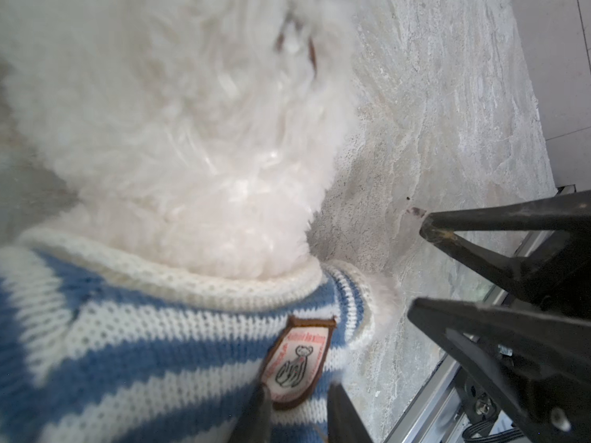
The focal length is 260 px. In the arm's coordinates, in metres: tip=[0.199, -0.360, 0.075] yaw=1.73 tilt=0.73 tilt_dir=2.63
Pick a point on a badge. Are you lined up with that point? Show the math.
Badge: pixel (293, 366)
Where the gripper would land, going straight down: (295, 398)
Error right in the picture: about -0.002 m
Error up in the picture: about 0.011 m
Picture right, in the arm's axes = (cos(yaw), sin(yaw)) = (cos(1.73), sin(1.73)) = (-0.159, 0.987)
Picture up, in the arm's axes = (-sin(yaw), cos(yaw)) = (-0.987, -0.159)
Move = error right * picture right + error up * picture up = -0.002 * (-0.159, 0.987) + 0.011 * (-0.987, -0.159) = (-0.011, -0.004) m
Target = tip + move = (0.199, -0.360) + (-0.011, -0.004) = (0.188, -0.364) m
Length of the move = sqrt((-0.011)^2 + (-0.004)^2) = 0.012 m
Lined up (within 0.02 m)? 0.012 < 0.02, so yes
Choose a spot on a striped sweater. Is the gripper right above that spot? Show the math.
Striped sweater: pixel (99, 354)
Where the gripper would land, going straight down: (295, 398)
Error right in the picture: about -0.057 m
Error up in the picture: about 0.026 m
Picture right, in the arm's axes = (cos(yaw), sin(yaw)) = (cos(1.73), sin(1.73)) = (-0.159, 0.987)
Picture up, in the arm's axes = (-sin(yaw), cos(yaw)) = (-0.987, -0.159)
Move = error right * picture right + error up * picture up = -0.057 * (-0.159, 0.987) + 0.026 * (-0.987, -0.159) = (-0.017, -0.060) m
Target = tip + move = (0.199, -0.360) + (-0.017, -0.060) = (0.182, -0.420) m
Length of the move = sqrt((-0.017)^2 + (-0.060)^2) = 0.062 m
Lined up (within 0.02 m)? 0.062 >= 0.02, so no
